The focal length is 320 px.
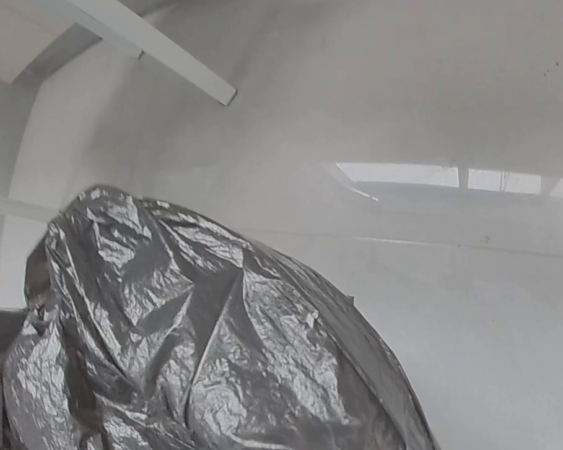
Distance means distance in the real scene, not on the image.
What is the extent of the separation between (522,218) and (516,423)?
0.198 metres

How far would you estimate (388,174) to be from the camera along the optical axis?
12.41 inches

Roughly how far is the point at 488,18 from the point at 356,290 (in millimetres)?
349

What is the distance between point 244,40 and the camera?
0.479 metres

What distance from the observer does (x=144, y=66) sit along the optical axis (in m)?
0.620

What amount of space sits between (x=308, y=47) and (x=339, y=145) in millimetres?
161

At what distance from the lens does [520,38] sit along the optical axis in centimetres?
26.8

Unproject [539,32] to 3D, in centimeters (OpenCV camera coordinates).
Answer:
(26.0, -23.5, 25.7)

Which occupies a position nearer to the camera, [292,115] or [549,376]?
[549,376]

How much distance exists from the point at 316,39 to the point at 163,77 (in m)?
0.297

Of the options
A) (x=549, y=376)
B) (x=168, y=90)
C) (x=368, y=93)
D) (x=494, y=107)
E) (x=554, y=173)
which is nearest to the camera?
(x=549, y=376)

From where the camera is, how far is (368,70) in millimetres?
355

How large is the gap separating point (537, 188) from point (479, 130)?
0.273 ft

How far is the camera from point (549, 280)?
0.212 m

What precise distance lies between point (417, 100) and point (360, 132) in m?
0.071

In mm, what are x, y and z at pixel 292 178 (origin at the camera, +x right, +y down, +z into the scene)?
(12, -53, 375)

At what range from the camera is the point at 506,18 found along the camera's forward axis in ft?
0.921

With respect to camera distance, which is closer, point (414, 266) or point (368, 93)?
point (414, 266)

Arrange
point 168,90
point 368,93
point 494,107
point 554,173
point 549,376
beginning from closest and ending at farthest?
point 549,376 → point 554,173 → point 494,107 → point 368,93 → point 168,90

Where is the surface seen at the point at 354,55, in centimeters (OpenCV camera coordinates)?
(7.5, -20.8, 37.1)

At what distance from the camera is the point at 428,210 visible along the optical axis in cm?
28.6

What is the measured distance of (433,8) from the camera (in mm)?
331

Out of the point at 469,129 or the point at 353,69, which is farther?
the point at 353,69
